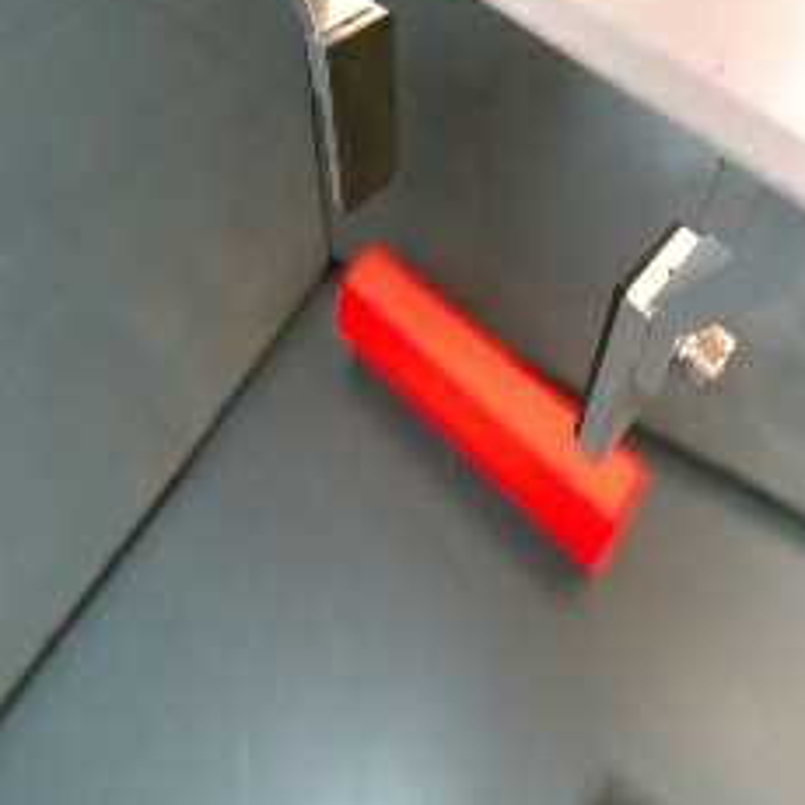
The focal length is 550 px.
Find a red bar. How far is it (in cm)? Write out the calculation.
Position in the image: (516, 428)
Edges: (351, 267), (623, 524)
Span in pixels = √((623 − 351)² + (524 − 267)²) = 374 px
Actual span ≈ 15.1 cm
Depth = focal length × actual span / span in pixels = 550 × 15.1 / 374 = 22.2 cm
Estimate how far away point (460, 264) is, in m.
0.279
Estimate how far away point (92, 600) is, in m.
0.234
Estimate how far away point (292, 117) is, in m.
0.297
